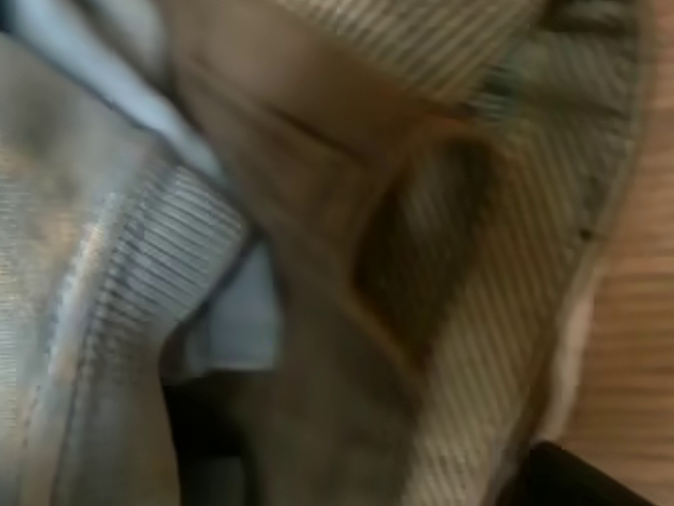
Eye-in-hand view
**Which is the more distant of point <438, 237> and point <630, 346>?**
point <630, 346>

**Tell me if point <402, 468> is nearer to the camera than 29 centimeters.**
yes

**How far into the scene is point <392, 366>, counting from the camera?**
11.2 centimeters

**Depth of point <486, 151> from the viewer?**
10.6 centimeters

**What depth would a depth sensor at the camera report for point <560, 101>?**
10.4 centimeters

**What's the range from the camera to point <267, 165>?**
10.4 centimeters

